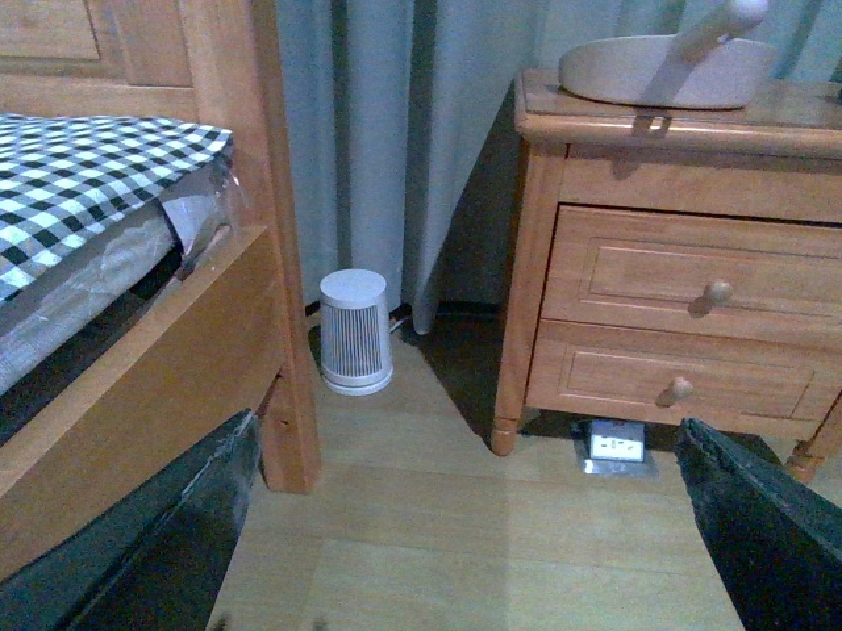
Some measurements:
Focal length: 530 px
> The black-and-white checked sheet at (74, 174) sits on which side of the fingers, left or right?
Left
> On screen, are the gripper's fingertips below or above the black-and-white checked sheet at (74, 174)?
Below
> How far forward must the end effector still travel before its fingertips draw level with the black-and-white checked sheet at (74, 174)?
~24 cm
